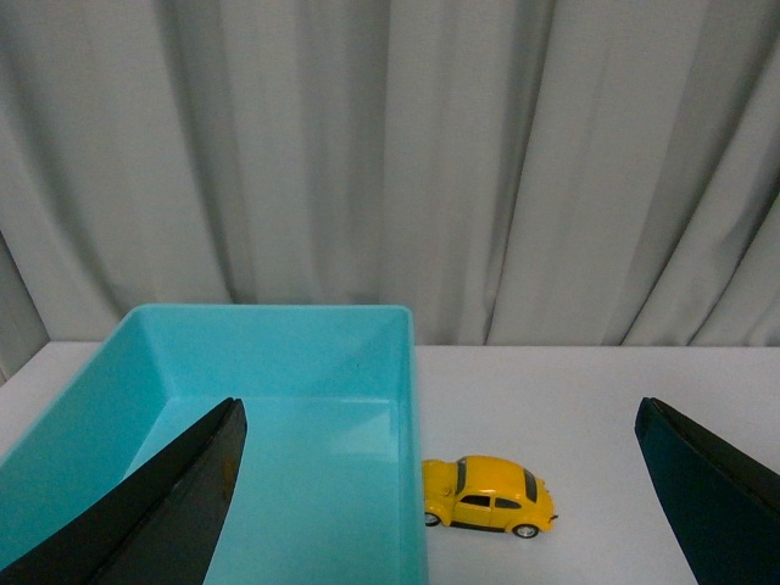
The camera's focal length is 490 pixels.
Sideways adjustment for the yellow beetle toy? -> Around 0.060 metres right.
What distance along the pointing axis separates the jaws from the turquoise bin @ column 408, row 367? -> Around 0.215 metres forward.
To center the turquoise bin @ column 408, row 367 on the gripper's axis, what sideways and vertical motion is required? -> It's 0.006 metres right and 0.158 metres down.
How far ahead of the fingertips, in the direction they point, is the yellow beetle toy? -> Around 0.148 metres forward.
